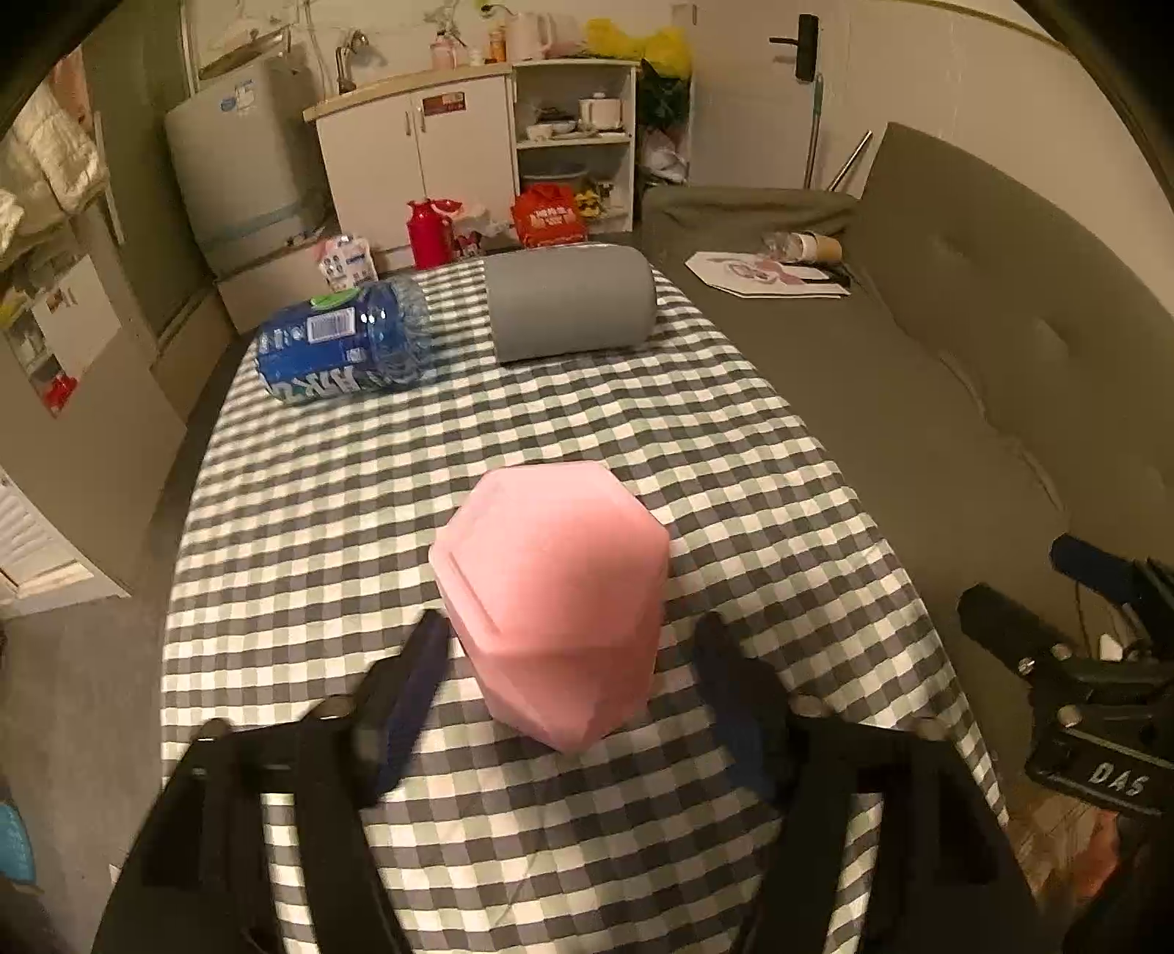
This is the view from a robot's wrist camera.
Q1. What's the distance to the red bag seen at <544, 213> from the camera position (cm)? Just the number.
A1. 138.1

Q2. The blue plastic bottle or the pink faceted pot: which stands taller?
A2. pink faceted pot

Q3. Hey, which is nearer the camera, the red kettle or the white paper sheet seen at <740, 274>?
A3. white paper sheet

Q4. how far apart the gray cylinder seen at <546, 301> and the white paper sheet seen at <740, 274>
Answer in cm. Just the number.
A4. 73.8

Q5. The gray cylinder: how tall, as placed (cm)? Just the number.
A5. 6.7

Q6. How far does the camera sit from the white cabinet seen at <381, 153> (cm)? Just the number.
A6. 115.8

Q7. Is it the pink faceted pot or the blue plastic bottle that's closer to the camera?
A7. pink faceted pot

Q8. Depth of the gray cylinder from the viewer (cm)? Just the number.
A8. 24.2

